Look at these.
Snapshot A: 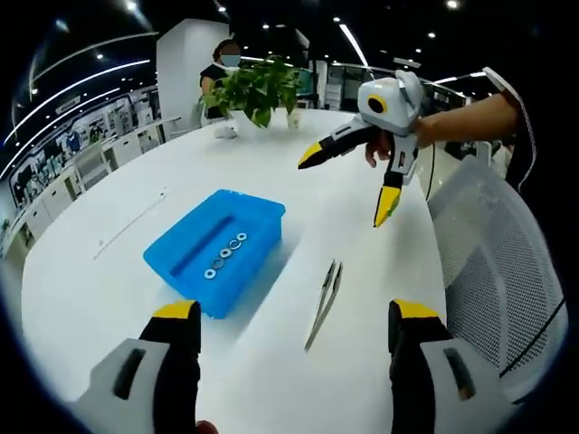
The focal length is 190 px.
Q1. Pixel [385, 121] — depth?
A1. 0.199 meters

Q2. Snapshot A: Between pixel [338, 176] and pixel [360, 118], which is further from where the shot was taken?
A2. pixel [338, 176]

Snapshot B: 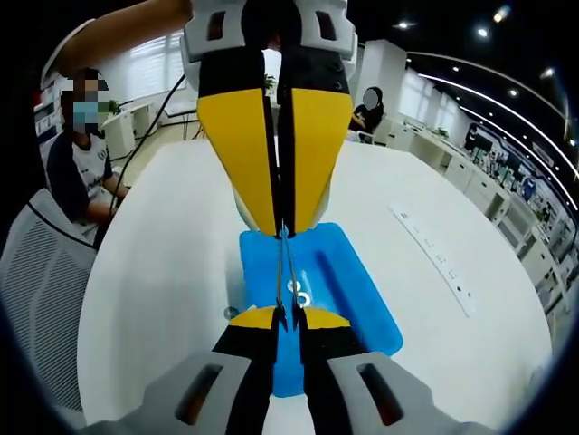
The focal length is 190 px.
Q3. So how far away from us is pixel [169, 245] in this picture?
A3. 0.234 meters

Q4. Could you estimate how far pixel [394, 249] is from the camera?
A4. 0.289 meters

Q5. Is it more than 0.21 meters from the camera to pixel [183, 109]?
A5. yes

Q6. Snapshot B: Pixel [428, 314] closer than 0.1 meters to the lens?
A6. no

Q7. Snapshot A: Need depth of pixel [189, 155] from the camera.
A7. 0.597 meters

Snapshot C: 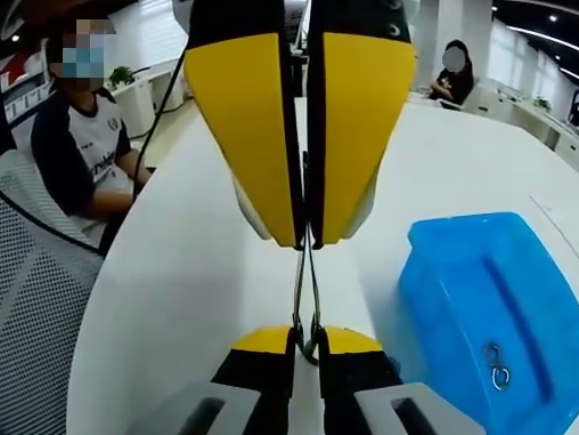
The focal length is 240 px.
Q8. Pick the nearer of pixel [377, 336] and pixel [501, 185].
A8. pixel [377, 336]

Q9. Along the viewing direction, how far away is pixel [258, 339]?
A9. 0.089 meters

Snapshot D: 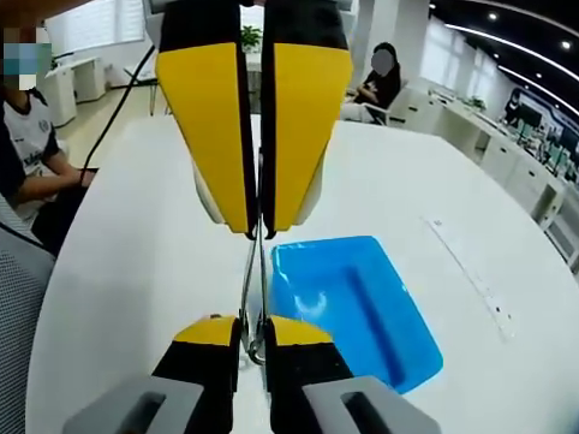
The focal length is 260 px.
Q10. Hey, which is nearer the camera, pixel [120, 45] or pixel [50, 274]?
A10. pixel [50, 274]

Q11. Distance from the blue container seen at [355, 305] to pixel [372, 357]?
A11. 0.063 meters

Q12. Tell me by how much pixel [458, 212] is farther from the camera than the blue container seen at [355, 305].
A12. 0.209 meters

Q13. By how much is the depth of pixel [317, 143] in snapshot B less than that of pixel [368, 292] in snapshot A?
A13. 0.150 meters

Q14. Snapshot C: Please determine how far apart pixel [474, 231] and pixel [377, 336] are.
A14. 0.105 meters

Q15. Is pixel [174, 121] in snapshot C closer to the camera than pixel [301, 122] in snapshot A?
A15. no

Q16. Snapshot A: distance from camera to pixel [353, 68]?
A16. 4.829 meters

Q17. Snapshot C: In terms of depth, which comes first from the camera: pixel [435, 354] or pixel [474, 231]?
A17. pixel [435, 354]

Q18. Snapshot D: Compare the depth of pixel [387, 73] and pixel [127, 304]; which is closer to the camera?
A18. pixel [127, 304]

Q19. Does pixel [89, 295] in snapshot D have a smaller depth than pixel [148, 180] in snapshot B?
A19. yes

